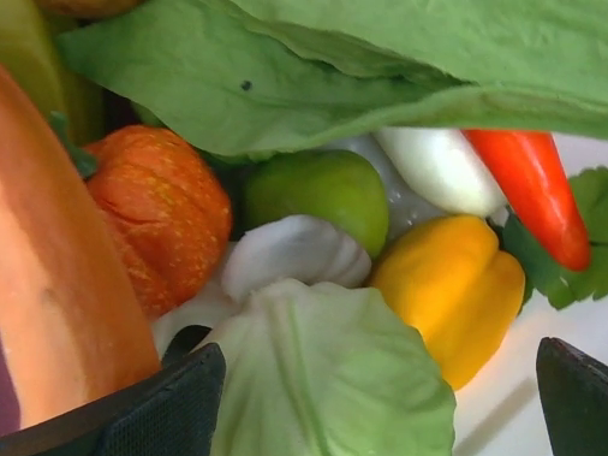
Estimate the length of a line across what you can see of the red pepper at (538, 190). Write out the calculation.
Physical size ≈ 2.5 cm
Endpoints: (512, 208), (564, 174)
Apparent size = √((564 - 512)² + (208 - 174)²) = 62 px
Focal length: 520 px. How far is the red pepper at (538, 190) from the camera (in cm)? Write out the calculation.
Depth = focal length · physical size / apparent size = 520 · 2.5 / 62 = 21.0 cm
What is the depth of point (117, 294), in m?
0.126
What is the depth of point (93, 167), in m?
0.169
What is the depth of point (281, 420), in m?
0.154
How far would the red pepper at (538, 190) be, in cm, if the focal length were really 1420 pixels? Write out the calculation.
Depth = focal length · physical size / apparent size = 1420 · 2.5 / 62 = 57.3 cm
